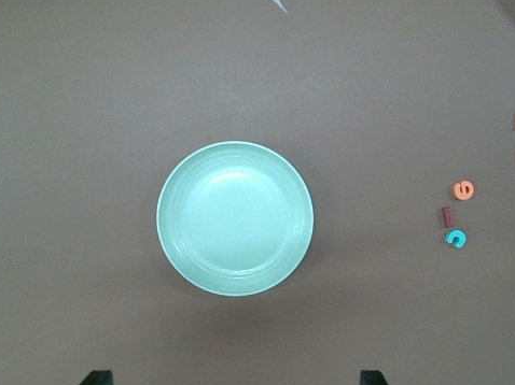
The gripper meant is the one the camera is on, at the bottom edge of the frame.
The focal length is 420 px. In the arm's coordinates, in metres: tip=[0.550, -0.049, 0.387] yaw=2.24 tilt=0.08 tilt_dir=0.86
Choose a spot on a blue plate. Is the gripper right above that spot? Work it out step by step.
Blue plate: pixel (235, 209)
Spot straight below the gripper: (252, 221)
Error right in the picture ≈ -0.021 m
Error up in the picture ≈ 0.017 m
Picture right, in the arm's axes = (cos(yaw), sin(yaw)) = (cos(2.24), sin(2.24)) = (-0.620, 0.784)
Picture up, in the arm's axes = (-sin(yaw), cos(yaw)) = (-0.784, -0.620)
Move = error right * picture right + error up * picture up = -0.021 * (-0.620, 0.784) + 0.017 * (-0.784, -0.620) = (0.000, -0.027) m
Goal = tip + move = (0.550, -0.049) + (0.000, -0.027) = (0.550, -0.076) m
Distance to move = sqrt(0.000^2 + (-0.027)^2) = 0.027 m
Lined up (within 0.02 m)? 0.027 >= 0.02, so no
